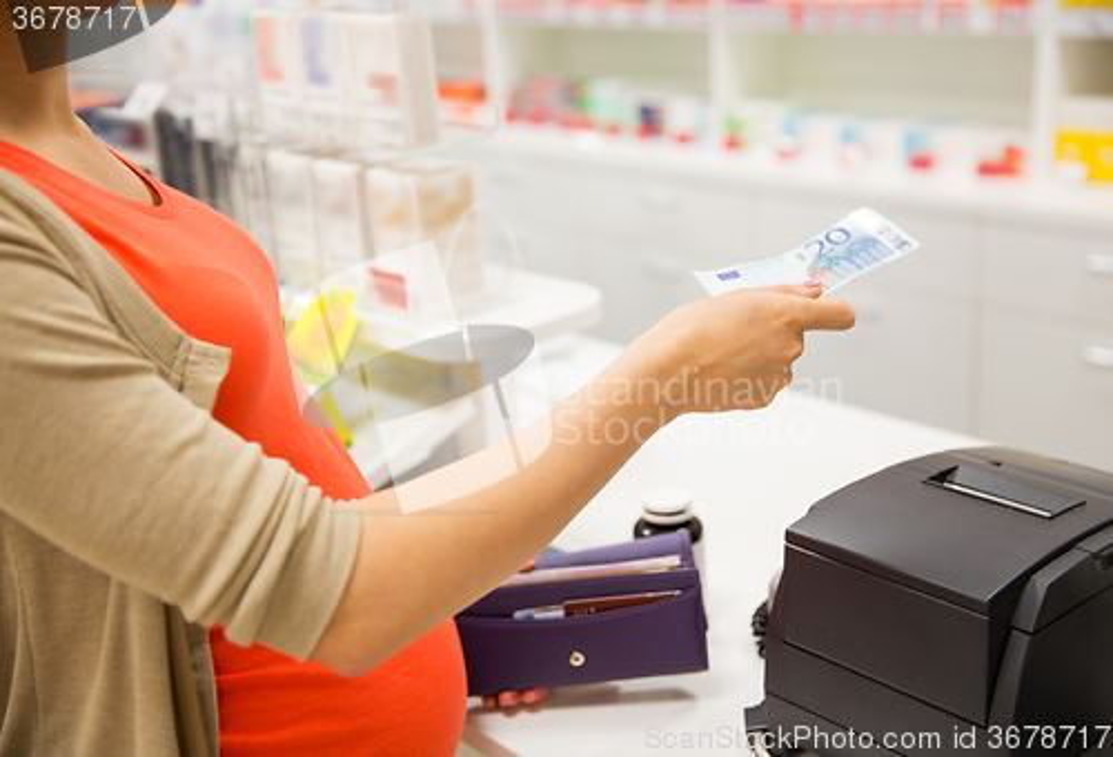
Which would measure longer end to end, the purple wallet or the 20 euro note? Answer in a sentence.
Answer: In reality, between the purple wallet and the 20 euro note, the bigger object is the purple wallet.
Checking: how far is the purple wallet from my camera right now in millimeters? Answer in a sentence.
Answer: The z-distance from the camera to the purple wallet is 999 mm.
